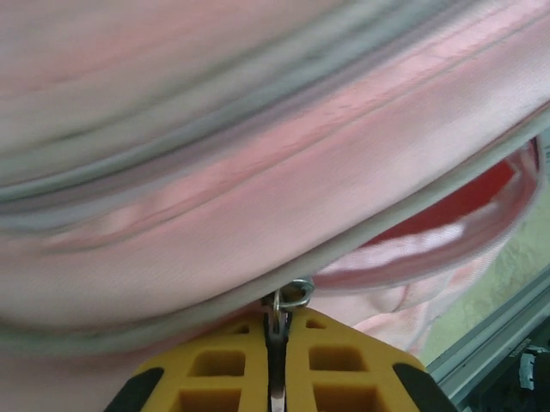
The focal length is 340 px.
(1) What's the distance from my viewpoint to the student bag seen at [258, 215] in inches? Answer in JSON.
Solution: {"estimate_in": 2.9}
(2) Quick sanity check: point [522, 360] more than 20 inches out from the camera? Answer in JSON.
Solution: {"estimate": false}
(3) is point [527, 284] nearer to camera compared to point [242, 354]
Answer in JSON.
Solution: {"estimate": false}
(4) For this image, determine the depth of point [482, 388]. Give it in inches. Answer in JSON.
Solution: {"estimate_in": 12.3}
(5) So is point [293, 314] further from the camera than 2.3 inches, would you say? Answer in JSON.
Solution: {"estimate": true}
